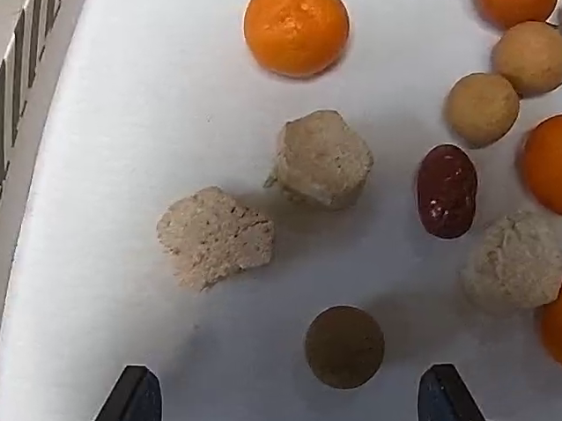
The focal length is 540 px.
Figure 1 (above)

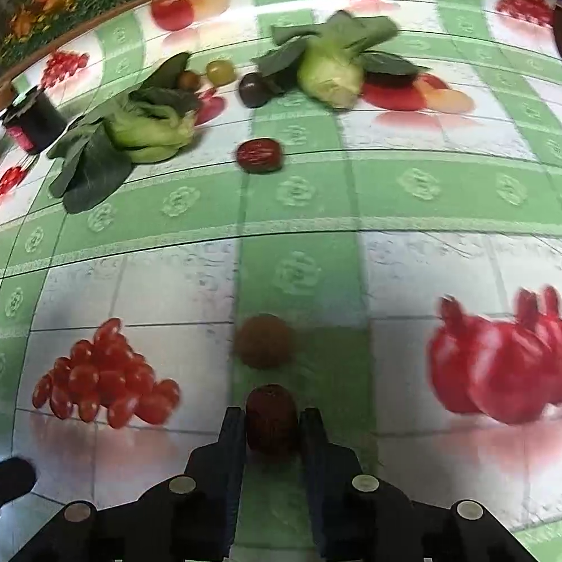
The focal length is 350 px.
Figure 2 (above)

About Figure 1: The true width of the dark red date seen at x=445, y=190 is 0.019 meters.
